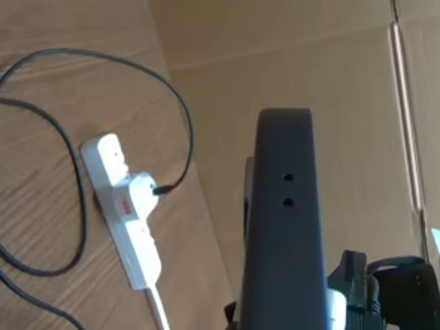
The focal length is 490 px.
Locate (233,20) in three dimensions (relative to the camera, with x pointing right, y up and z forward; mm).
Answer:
(28, 270, 914)

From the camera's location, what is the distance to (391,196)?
953mm

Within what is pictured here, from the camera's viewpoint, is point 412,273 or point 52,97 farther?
point 52,97

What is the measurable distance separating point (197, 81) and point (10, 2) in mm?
464

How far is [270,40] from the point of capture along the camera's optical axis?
0.912 m

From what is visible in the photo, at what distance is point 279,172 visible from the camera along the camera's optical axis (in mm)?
100

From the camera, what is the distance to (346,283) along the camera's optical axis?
0.647 ft

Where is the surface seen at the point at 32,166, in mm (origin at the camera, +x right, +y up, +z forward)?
(-185, -2, 514)

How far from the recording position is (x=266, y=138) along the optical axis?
10.9 centimetres

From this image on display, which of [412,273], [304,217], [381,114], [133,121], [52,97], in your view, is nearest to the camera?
[304,217]

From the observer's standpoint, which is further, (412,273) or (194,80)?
(194,80)

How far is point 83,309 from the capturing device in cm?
54.7

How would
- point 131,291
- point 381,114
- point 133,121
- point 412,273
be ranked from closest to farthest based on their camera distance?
point 412,273, point 131,291, point 133,121, point 381,114

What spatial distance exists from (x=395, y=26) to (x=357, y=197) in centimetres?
34.3

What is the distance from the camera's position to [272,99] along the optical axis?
3.096ft

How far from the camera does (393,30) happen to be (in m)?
0.860

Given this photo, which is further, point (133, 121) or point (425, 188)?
point (425, 188)

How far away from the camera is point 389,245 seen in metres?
0.986

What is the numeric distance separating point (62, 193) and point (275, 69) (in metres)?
0.511

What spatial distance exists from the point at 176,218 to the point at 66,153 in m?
0.317

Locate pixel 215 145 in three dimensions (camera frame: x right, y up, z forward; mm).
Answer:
(-6, 39, 997)

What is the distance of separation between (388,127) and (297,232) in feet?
2.920

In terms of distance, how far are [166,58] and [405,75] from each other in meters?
0.457
